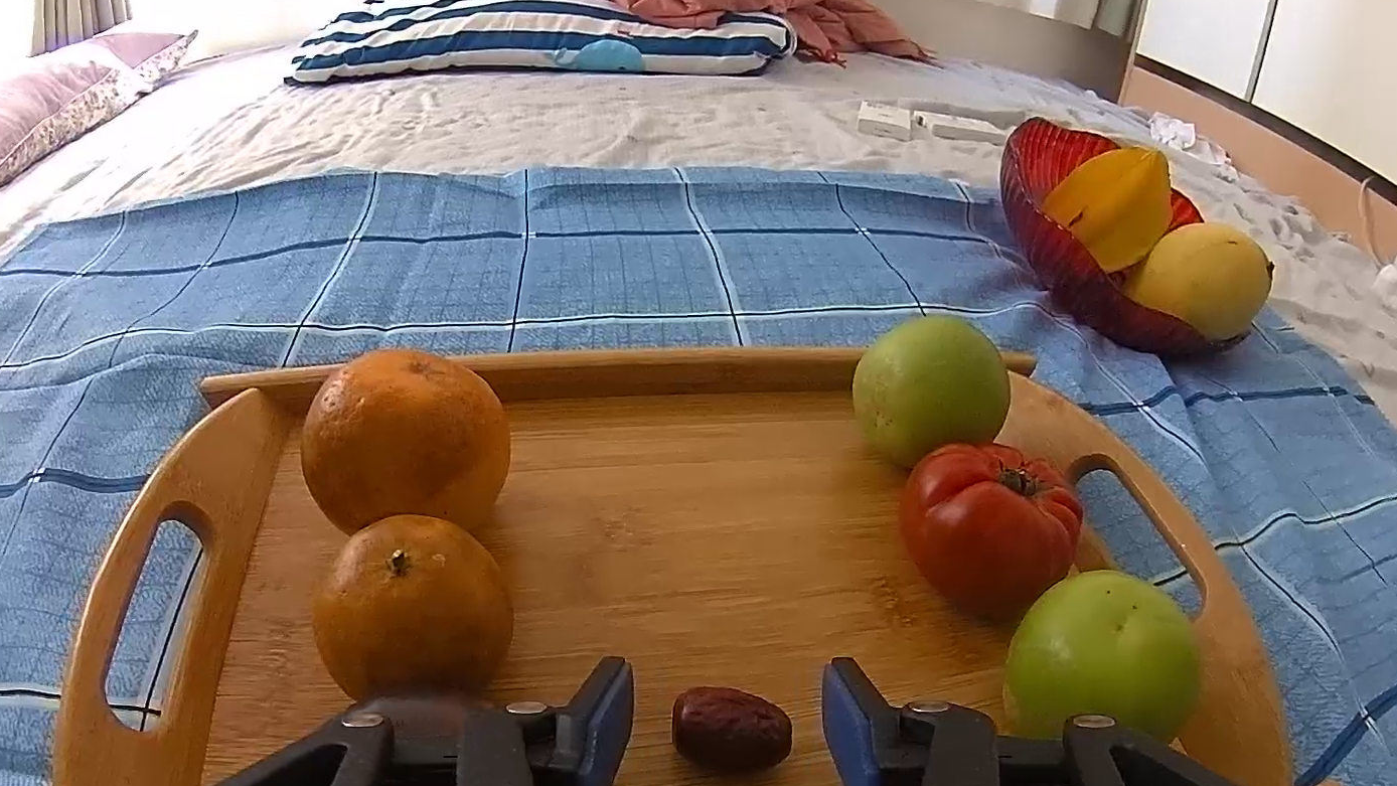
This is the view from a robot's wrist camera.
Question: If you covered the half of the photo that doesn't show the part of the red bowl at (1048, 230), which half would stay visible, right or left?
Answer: right

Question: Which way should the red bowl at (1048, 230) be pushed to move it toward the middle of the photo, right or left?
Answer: left

